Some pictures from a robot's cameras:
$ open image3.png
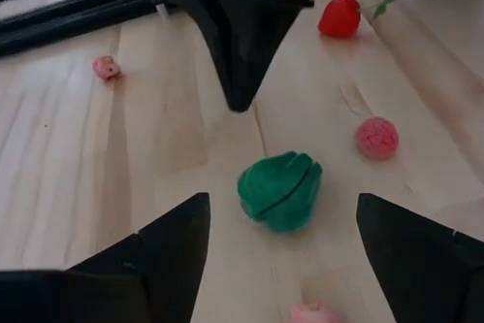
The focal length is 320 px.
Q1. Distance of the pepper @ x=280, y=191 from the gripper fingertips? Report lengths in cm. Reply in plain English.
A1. The pepper @ x=280, y=191 lies roughly 7.5 cm from the fingertips.

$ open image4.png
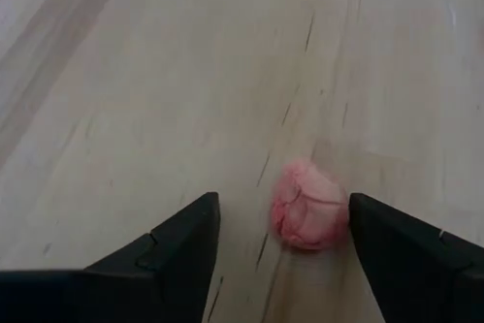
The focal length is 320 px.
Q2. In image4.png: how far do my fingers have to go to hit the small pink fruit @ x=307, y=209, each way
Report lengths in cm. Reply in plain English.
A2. Using the gripper's own axes, the move from the fingertips to the small pink fruit @ x=307, y=209 is 0.6 cm right, 0.5 cm up and 0.8 cm back.

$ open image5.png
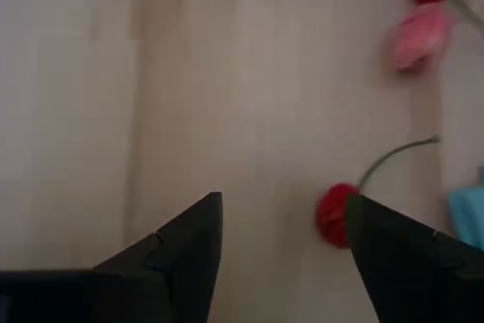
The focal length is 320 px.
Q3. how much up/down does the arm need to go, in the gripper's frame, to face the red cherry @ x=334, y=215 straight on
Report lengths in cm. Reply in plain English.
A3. To bring the jaws onto the red cherry @ x=334, y=215 vertically in the wrist view, the gripper should travel 1.0 cm down.

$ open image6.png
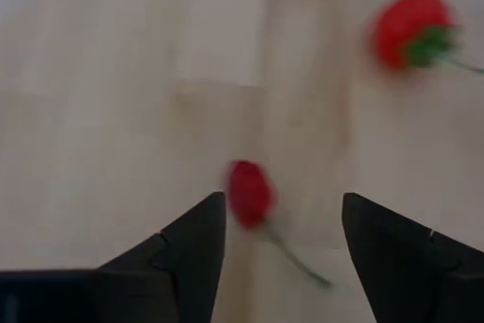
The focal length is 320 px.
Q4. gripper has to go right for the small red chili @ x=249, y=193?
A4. no

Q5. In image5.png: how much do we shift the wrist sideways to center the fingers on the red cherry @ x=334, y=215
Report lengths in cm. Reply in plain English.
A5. For the fingers to line up with the red cherry @ x=334, y=215, the hand should shift 2.1 cm right.

